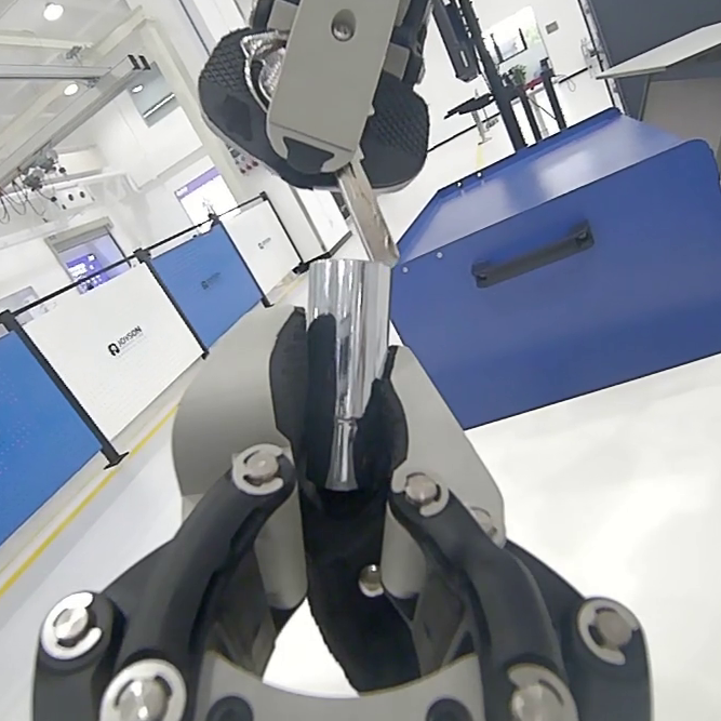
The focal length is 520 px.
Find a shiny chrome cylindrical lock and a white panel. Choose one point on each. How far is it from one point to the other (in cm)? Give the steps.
Shiny chrome cylindrical lock: pixel (344, 365), depth ≈ 11.8 cm
White panel: pixel (107, 378), depth ≈ 368.8 cm
Offset in the image plane ≈ 171.2 cm
Depth offset = 368.8 - 11.8 = 357.0 cm
Total distance = sqrt(offset in the image plane^2 + depth offset^2) = sqrt(171.2^2 + 357.0^2) = 395.9 cm
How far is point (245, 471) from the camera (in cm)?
9.1
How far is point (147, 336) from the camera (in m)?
4.122
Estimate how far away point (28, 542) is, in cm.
288.8
